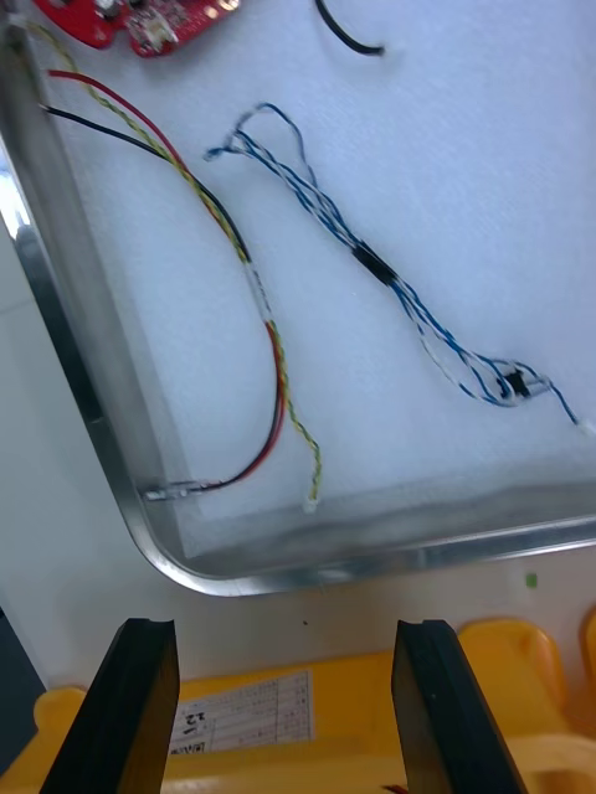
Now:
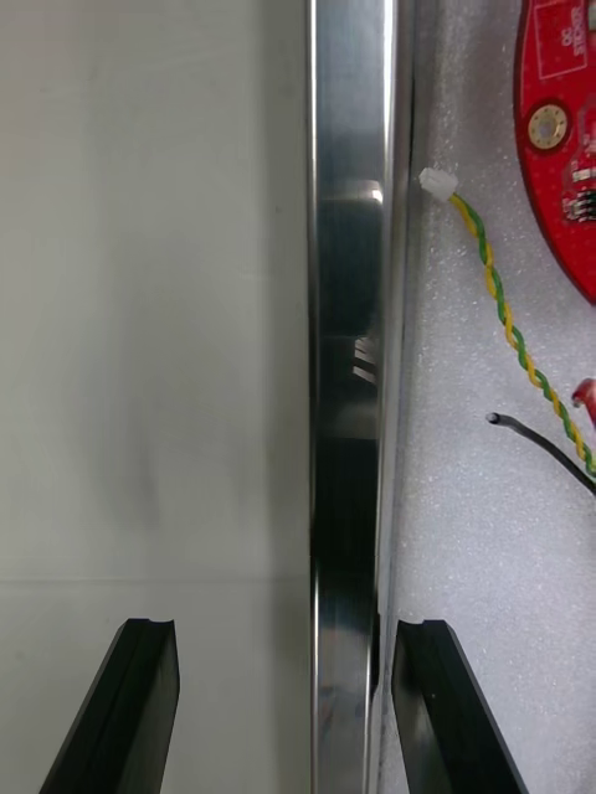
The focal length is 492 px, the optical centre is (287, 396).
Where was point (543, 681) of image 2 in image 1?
[210, 302]
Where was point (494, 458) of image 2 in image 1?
[115, 160]
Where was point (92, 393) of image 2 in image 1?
out of view
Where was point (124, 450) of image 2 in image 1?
out of view
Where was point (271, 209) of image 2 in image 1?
out of view
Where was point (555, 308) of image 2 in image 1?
[105, 65]
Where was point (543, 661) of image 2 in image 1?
[203, 287]
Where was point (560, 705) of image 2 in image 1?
[227, 317]
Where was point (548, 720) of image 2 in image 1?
[226, 330]
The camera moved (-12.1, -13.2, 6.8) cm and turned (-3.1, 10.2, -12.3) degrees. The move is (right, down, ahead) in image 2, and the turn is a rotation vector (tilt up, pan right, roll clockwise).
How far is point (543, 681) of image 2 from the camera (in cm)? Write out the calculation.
Same point in image 1: (210, 302)
Lens distortion: small
With the camera's turn undone = (210, 302) rotated by (3.1, -10.2, 12.3) degrees = (142, 245)
Shift in y = 245 − 681 = -436 px
Pixels from centre = 245 − 396 = -151 px
Depth = (focal length × move down − pixels from centre × move ahead) / shift = (492 × (-13.2) − (-151) × 6.8) / (-436) = (-6494.4 − (-1026.8)) / (-436) = -5467.6 / (-436) = 12.5 cm
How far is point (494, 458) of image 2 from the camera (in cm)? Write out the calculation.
Same point in image 1: (115, 160)
Lens distortion: small
With the camera's turn undone = (115, 160) rotated by (3.1, -10.2, 12.3) degrees = (68, 62)
Shift in x = 68 − 494 = -426 px
Pixels from centre = 68 − 287 = -219 px
Depth = (focal length × move right − pixels from centre × move ahead) / shift = (492 × (-12.1) − (-219) × 6.8) / (-426) = (-5953.2 − (-1489.2)) / (-426) = -4464 / (-426) = 10.5 cm
